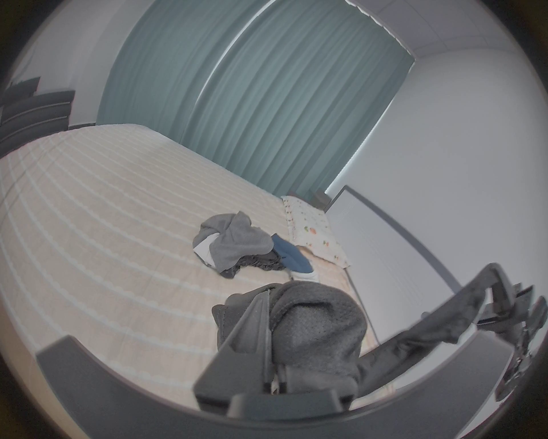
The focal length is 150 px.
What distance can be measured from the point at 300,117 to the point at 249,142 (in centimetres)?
56.9

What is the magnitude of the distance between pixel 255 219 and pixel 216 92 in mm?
1369

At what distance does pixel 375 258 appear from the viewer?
722 mm

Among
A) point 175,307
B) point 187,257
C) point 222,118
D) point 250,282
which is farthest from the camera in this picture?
point 222,118

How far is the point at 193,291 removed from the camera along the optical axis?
1.077 feet

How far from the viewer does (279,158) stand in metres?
1.49

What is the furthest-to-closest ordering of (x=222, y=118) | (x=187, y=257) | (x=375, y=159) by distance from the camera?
(x=222, y=118)
(x=375, y=159)
(x=187, y=257)

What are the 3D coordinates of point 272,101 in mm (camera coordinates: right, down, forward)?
(-13, -1140, 1195)

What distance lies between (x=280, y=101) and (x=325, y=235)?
1.30 meters

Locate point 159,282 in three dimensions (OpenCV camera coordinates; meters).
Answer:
(-0.278, 0.154, 0.287)

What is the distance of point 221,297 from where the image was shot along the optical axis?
0.36 meters

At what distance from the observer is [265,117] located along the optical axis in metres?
1.27

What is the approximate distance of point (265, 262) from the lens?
53.1cm

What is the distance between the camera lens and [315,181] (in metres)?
1.65

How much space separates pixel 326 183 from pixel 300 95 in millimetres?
997

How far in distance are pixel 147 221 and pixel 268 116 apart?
4.565ft

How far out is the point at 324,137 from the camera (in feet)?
4.55

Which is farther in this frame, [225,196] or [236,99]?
[236,99]

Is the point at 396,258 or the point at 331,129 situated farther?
the point at 331,129

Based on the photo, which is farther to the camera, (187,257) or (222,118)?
(222,118)

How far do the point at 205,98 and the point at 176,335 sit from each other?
178.3cm

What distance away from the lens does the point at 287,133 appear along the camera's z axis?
1.35 m

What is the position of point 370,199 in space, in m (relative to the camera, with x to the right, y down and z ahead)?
(0.722, -0.149, 0.982)
